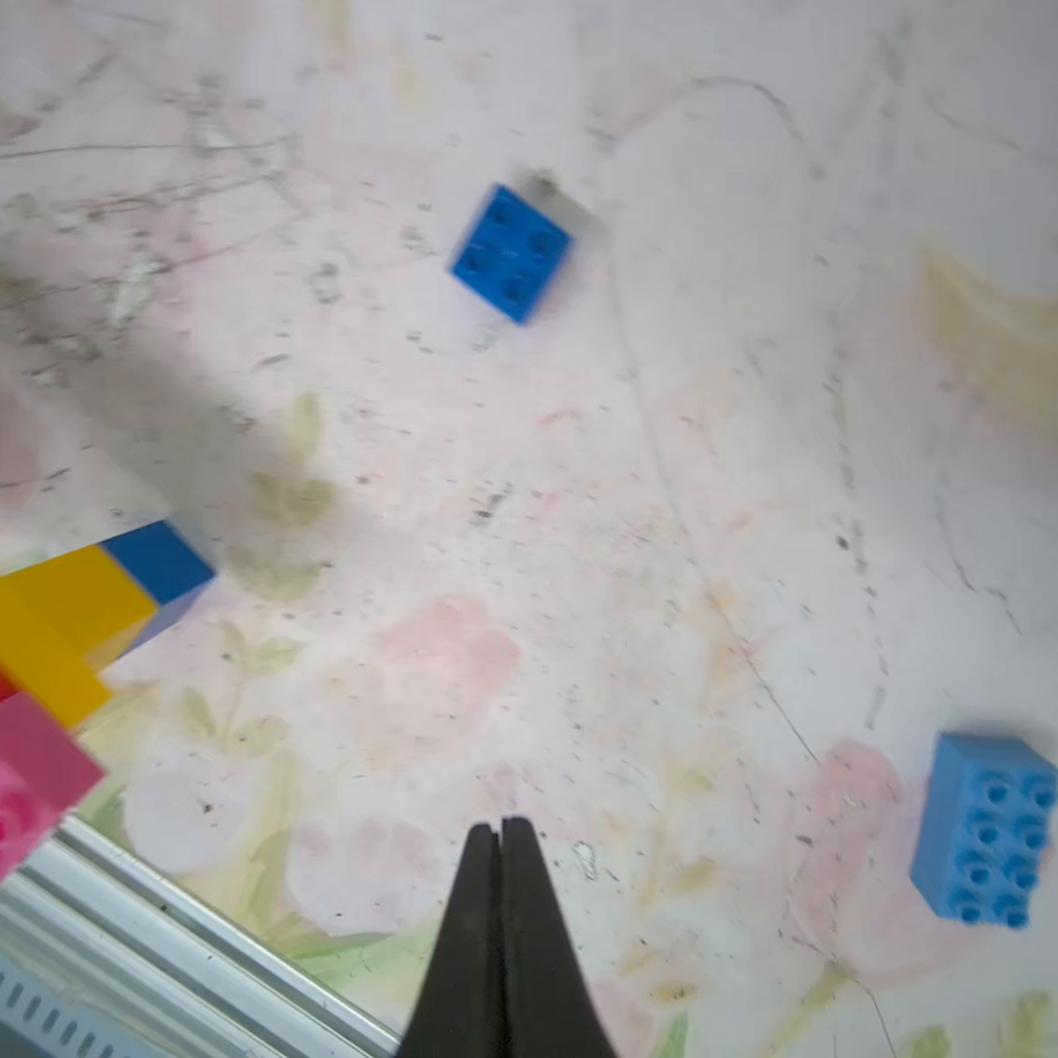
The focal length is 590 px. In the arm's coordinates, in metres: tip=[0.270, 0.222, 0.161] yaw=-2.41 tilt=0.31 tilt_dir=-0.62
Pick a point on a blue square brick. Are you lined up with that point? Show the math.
Blue square brick: pixel (996, 780)
Where the gripper would land: (521, 588)
Error right in the picture ≈ 0.174 m
Error up in the picture ≈ -0.055 m
Picture right, in the arm's axes = (cos(yaw), sin(yaw)) = (cos(-2.41), sin(-2.41)) = (-0.744, -0.668)
Picture up, in the arm's axes = (-sin(yaw), cos(yaw)) = (0.668, -0.744)
Move = error right × picture right + error up × picture up = 0.174 × (-0.744, -0.668) + (-0.055) × (0.668, -0.744) = (-0.166, -0.075) m
Target = tip + move = (0.270, 0.222) + (-0.166, -0.075) = (0.104, 0.147) m
Length of the move = √((-0.166)² + (-0.075)²) = 0.182 m
Lined up (within 0.02 m)? 0.182 ≥ 0.02, so no
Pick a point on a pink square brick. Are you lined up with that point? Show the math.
Pink square brick: pixel (9, 773)
Where the gripper would land: (521, 588)
Error right in the picture ≈ -0.122 m
Error up in the picture ≈ -0.017 m
Picture right, in the arm's axes = (cos(yaw), sin(yaw)) = (cos(-2.41), sin(-2.41)) = (-0.744, -0.668)
Picture up, in the arm's axes = (-sin(yaw), cos(yaw)) = (0.668, -0.744)
Move = error right × picture right + error up × picture up = -0.122 × (-0.744, -0.668) + (-0.017) × (0.668, -0.744) = (0.079, 0.094) m
Target = tip + move = (0.270, 0.222) + (0.079, 0.094) = (0.349, 0.316) m
Length of the move = √(0.079² + 0.094²) = 0.123 m
Lined up (within 0.02 m)? 0.123 ≥ 0.02, so no
